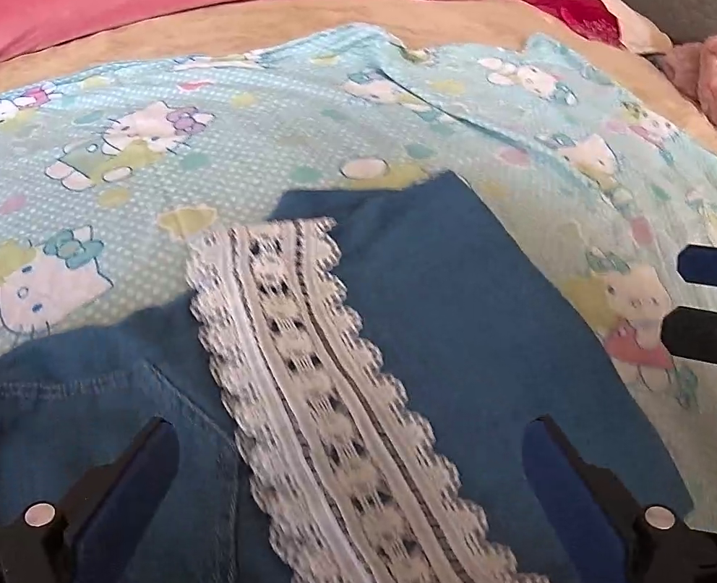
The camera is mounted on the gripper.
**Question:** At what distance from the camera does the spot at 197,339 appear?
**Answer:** 175 millimetres.

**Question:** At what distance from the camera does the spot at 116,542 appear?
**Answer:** 68 millimetres.

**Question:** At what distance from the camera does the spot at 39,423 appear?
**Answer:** 139 millimetres.

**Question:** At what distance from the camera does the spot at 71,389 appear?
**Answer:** 154 millimetres.

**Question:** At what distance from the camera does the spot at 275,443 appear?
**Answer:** 147 millimetres.

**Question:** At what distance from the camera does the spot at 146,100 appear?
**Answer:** 328 millimetres.

